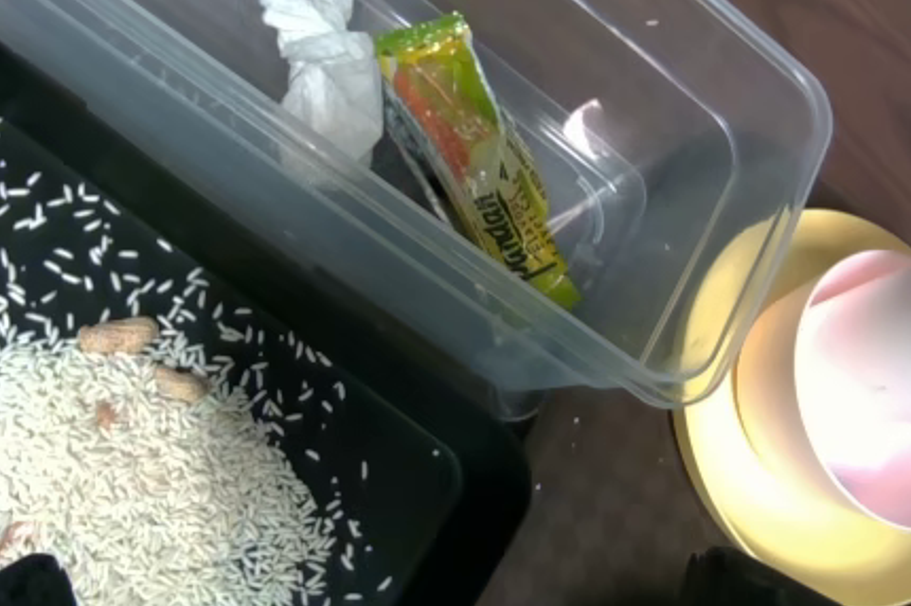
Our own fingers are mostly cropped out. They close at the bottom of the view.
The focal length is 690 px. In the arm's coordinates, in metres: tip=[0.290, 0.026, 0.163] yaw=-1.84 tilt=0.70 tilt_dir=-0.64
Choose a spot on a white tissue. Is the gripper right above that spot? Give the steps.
White tissue: at (333, 98)
Where the gripper would land: (237, 516)
Offset right in the picture: about 0.024 m
Offset up in the picture: about 0.152 m
Picture right, in the arm's axes = (cos(yaw), sin(yaw)) = (cos(-1.84), sin(-1.84)) = (-0.266, -0.964)
Picture up, in the arm's axes = (-sin(yaw), cos(yaw)) = (0.964, -0.266)
Move = offset right * picture right + offset up * picture up = 0.024 * (-0.266, -0.964) + 0.152 * (0.964, -0.266) = (0.140, -0.064) m
Goal = tip + move = (0.290, 0.026) + (0.140, -0.064) = (0.430, -0.038) m
Length of the move = sqrt(0.140^2 + (-0.064)^2) = 0.154 m
Lined up (within 0.02 m)? 0.154 >= 0.02, so no
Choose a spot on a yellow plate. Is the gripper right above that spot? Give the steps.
Yellow plate: at (869, 564)
Where the gripper would land: (237, 516)
Offset right in the picture: about 0.286 m
Offset up in the picture: about -0.023 m
Picture right, in the arm's axes = (cos(yaw), sin(yaw)) = (cos(-1.84), sin(-1.84)) = (-0.266, -0.964)
Picture up, in the arm's axes = (-sin(yaw), cos(yaw)) = (0.964, -0.266)
Move = offset right * picture right + offset up * picture up = 0.286 * (-0.266, -0.964) + (-0.023) * (0.964, -0.266) = (-0.098, -0.270) m
Goal = tip + move = (0.290, 0.026) + (-0.098, -0.270) = (0.192, -0.244) m
Length of the move = sqrt((-0.098)^2 + (-0.270)^2) = 0.287 m
Lined up (within 0.02 m)? 0.287 >= 0.02, so no
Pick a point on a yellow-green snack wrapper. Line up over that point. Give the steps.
Yellow-green snack wrapper: at (465, 140)
Where the gripper would land: (237, 516)
Offset right in the picture: about 0.081 m
Offset up in the picture: about 0.149 m
Picture right, in the arm's axes = (cos(yaw), sin(yaw)) = (cos(-1.84), sin(-1.84)) = (-0.266, -0.964)
Picture up, in the arm's axes = (-sin(yaw), cos(yaw)) = (0.964, -0.266)
Move = offset right * picture right + offset up * picture up = 0.081 * (-0.266, -0.964) + 0.149 * (0.964, -0.266) = (0.122, -0.118) m
Goal = tip + move = (0.290, 0.026) + (0.122, -0.118) = (0.412, -0.092) m
Length of the move = sqrt(0.122^2 + (-0.118)^2) = 0.170 m
Lined up before the move (within 0.02 m)? 0.170 >= 0.02, so no
